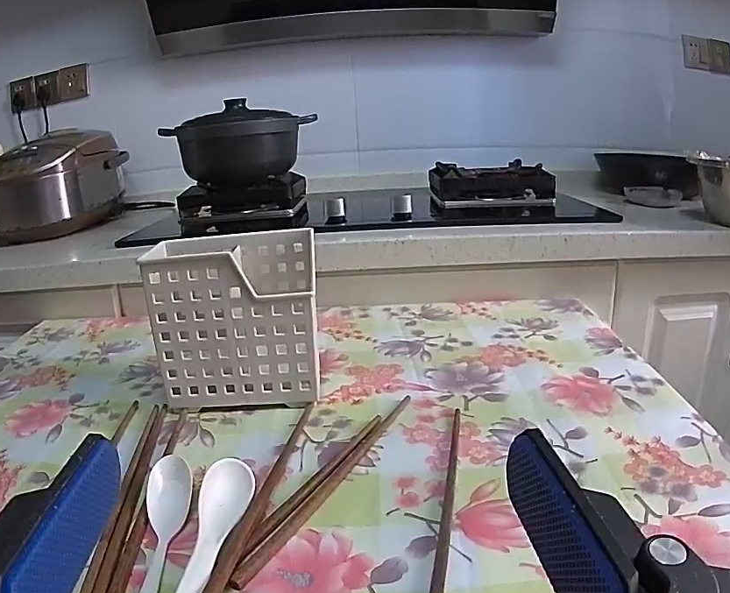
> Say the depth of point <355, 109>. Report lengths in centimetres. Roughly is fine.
About 123 cm
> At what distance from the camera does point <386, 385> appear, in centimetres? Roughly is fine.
About 52 cm
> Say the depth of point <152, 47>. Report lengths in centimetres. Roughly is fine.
About 117 cm
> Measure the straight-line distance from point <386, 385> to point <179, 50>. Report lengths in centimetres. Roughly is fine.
About 98 cm
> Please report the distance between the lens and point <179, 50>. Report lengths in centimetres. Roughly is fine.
About 110 cm
